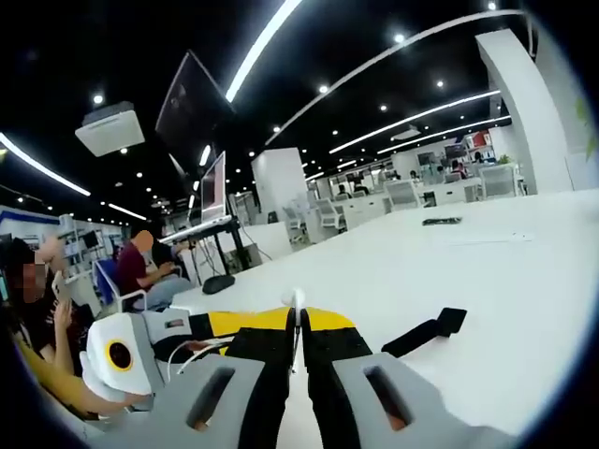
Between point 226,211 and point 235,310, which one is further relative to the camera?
point 226,211

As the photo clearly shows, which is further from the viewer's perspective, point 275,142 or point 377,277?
point 275,142

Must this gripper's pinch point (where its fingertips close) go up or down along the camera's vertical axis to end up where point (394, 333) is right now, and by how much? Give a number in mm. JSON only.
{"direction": "down", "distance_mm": 74}

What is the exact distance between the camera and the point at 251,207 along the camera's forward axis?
544.1 cm

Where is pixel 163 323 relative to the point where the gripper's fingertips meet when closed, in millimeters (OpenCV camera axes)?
(-131, 34, 1)

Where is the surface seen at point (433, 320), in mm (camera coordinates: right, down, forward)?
(132, 95, 142)

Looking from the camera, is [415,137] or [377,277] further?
[415,137]

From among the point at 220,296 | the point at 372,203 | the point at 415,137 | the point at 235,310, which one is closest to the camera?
the point at 235,310

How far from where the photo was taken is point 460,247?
12.89 inches

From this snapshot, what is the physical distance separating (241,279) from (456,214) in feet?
2.63

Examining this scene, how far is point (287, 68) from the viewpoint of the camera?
2.19 meters

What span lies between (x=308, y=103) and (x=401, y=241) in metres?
3.48

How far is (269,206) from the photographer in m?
5.05

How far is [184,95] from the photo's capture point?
1.870 ft

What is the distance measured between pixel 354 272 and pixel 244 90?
3157mm

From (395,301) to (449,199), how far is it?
2190 millimetres

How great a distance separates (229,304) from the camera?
0.38m

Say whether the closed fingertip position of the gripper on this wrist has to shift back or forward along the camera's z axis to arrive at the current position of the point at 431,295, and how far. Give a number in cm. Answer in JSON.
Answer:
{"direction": "forward", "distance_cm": 9.9}

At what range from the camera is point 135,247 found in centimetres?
123.0

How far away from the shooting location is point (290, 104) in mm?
3172

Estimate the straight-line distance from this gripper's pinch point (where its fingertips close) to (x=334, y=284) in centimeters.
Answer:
25.9

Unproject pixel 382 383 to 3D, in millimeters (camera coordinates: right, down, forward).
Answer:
(27, 51, 43)

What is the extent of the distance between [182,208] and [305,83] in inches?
187.01

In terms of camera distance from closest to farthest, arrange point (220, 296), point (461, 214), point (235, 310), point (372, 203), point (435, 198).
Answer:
1. point (235, 310)
2. point (220, 296)
3. point (461, 214)
4. point (435, 198)
5. point (372, 203)

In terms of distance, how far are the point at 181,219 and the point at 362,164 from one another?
5.38 meters

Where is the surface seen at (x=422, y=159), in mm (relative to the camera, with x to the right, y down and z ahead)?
(3429, -1749, 4479)

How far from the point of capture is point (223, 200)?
0.64 meters
